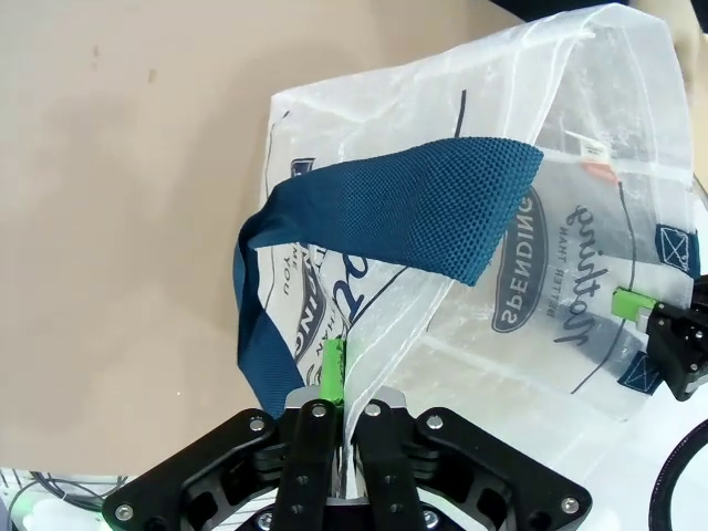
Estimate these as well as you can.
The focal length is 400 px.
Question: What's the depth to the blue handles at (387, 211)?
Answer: about 11.7 cm

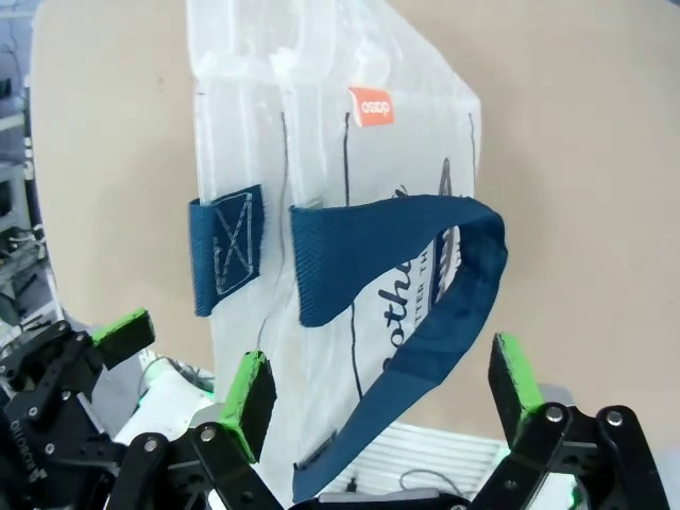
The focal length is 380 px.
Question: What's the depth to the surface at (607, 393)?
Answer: about 41.5 cm

